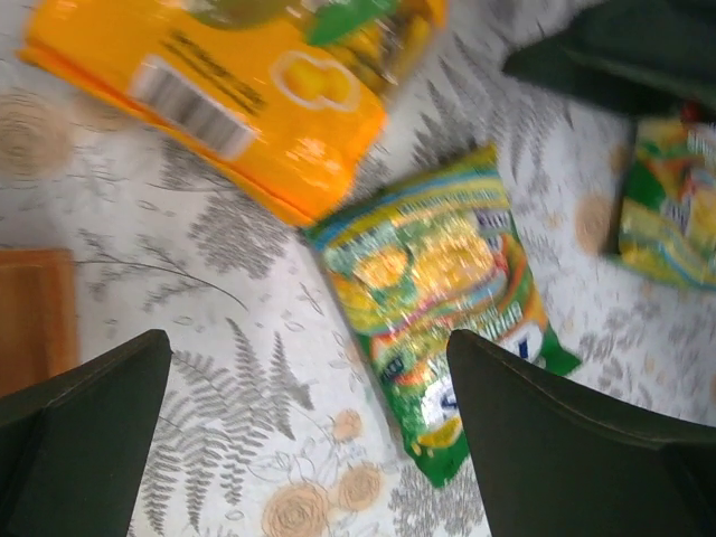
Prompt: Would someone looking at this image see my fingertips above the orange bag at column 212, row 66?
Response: no

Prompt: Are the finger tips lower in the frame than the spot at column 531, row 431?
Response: no

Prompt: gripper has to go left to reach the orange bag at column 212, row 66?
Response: yes

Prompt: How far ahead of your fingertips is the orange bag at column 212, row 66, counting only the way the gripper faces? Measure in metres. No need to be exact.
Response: about 0.10 m

